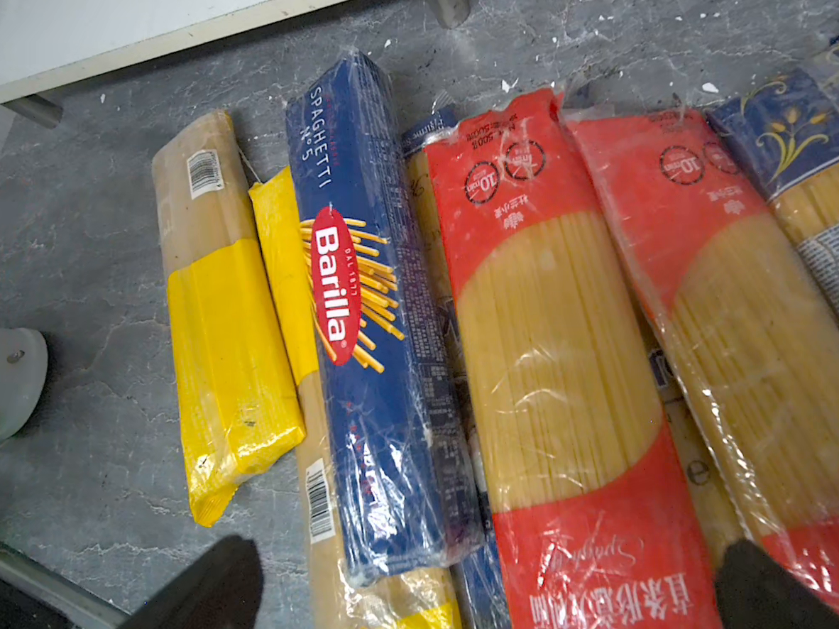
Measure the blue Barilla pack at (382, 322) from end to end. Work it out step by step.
Actual size: about 25.8 cm
Edge pixels: (346, 58), (417, 567)
Size in pixels = sqrt((417 - 346)^2 + (567 - 58)^2) = 514 px
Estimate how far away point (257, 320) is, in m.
0.307
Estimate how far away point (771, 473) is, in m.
0.180
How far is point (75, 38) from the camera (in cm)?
39.9
